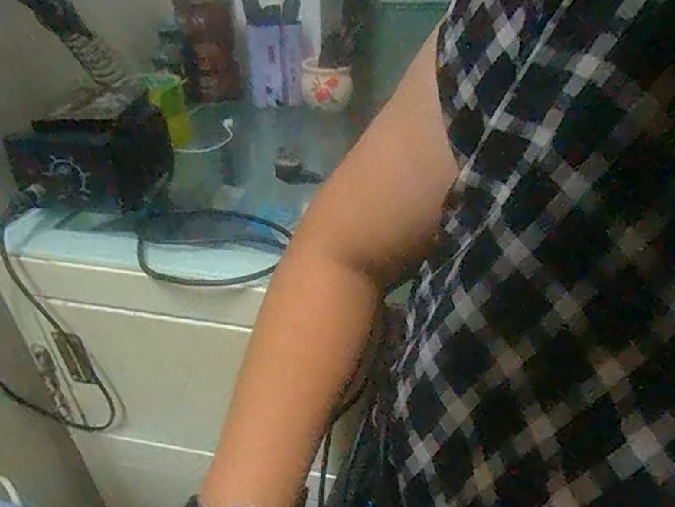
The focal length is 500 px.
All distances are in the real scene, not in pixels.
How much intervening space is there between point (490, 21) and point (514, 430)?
0.534 ft

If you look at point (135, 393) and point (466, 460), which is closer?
point (466, 460)

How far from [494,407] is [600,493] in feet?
0.147

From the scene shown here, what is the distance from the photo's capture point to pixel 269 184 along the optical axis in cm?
100.3

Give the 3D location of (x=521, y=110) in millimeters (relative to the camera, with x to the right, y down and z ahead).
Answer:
(72, -56, 197)

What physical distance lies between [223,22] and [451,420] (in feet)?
2.709

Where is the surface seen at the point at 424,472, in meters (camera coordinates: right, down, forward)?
(0.034, 0.086, 0.198)

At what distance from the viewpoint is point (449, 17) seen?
0.775 ft

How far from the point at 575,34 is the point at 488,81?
44 mm

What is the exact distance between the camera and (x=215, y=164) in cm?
90.9

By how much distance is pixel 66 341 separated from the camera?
58.2 centimetres

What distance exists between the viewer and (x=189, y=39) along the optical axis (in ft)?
2.650

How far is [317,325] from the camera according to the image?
0.993 feet

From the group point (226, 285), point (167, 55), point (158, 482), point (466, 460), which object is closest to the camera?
point (466, 460)

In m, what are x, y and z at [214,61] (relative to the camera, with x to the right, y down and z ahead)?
(-0.204, -0.319, 0.835)

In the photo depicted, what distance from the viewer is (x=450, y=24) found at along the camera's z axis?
0.233 metres

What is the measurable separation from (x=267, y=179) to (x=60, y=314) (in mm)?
515

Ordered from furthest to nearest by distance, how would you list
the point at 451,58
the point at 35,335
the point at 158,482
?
1. the point at 158,482
2. the point at 35,335
3. the point at 451,58

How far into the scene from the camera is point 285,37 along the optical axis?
2.711 feet

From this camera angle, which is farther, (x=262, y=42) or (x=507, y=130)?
(x=262, y=42)

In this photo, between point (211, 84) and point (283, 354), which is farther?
point (211, 84)

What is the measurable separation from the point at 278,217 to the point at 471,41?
831 mm

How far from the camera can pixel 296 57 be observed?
838 millimetres
